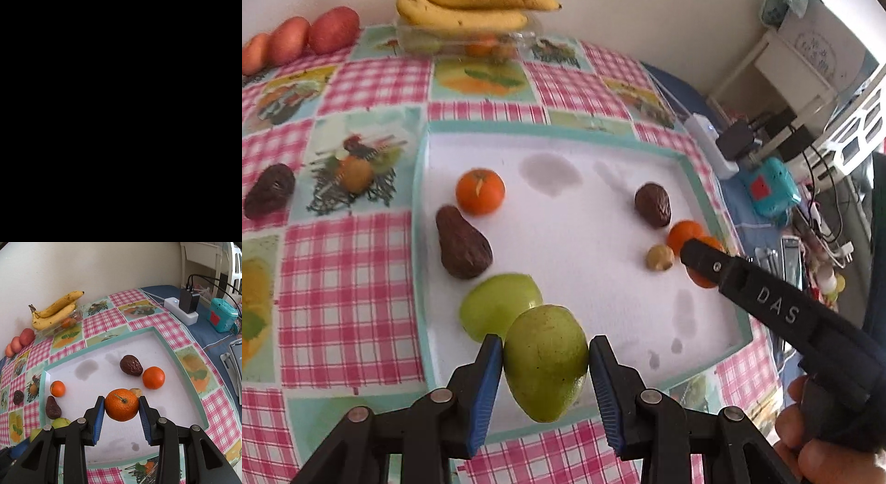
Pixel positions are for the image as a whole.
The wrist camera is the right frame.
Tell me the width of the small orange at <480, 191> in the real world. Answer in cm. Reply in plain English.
The real-world width of the small orange at <480, 191> is close to 3.6 cm.
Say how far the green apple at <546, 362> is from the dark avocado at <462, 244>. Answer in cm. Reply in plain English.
The dark avocado at <462, 244> lies at a distance from the green apple at <546, 362> of about 9.9 cm.
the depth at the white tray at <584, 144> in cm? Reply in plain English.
From the lens, the white tray at <584, 144> is about 26.2 cm away.
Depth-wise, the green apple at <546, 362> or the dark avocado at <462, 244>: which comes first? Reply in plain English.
Comparing how far the green apple at <546, 362> and the dark avocado at <462, 244> are from the camera, the nearer is the green apple.
